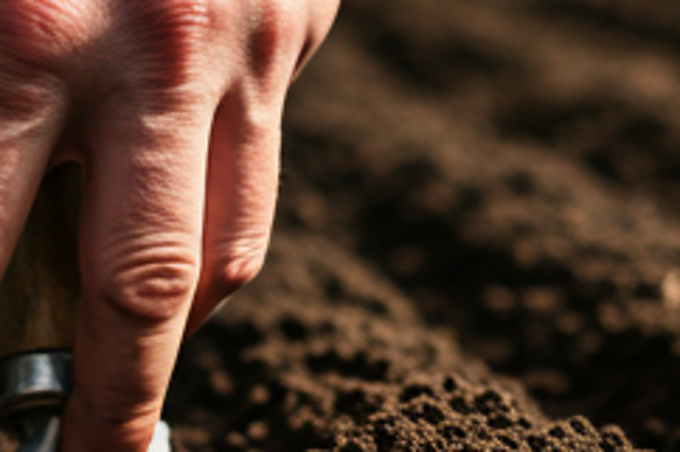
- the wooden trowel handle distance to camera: 0.531 meters
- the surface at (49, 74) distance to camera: 0.478 meters
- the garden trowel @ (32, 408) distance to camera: 0.539 meters
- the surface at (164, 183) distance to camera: 0.486 meters
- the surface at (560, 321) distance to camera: 0.699 meters
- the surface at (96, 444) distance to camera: 0.514 meters
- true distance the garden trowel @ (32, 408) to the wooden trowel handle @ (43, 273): 0.034 meters
